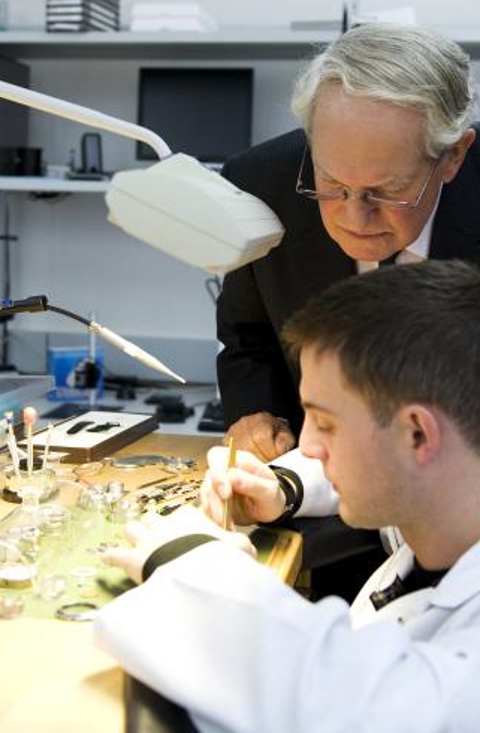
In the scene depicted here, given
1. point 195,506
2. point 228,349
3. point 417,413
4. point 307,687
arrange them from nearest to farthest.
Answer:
point 307,687 < point 417,413 < point 195,506 < point 228,349

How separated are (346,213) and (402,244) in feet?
0.36

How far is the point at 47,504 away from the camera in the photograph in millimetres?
1425

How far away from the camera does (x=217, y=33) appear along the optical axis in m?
3.04

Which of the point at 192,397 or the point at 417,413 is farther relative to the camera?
the point at 192,397

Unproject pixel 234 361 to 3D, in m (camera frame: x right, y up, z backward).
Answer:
(-0.01, 0.01, -1.94)

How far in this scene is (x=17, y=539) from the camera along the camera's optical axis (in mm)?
1264

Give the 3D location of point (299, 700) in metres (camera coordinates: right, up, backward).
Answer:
(0.05, -0.25, -0.76)

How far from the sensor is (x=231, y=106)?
3.28 m

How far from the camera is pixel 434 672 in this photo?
77cm

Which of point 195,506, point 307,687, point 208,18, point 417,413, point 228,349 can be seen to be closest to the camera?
point 307,687

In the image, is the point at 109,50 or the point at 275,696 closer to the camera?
the point at 275,696

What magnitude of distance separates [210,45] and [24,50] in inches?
27.4

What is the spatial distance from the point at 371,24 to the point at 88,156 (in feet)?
6.83

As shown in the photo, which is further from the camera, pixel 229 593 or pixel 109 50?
pixel 109 50

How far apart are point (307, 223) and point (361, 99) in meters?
0.47

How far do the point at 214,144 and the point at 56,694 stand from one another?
258 centimetres

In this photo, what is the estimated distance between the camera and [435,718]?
74 centimetres

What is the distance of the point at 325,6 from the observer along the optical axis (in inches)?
130

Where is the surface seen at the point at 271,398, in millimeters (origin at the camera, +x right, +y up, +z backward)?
(60, -61, -1885)

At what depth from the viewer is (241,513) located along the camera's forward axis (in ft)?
4.61

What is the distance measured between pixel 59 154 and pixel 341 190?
2.43 m

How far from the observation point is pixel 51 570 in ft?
3.97
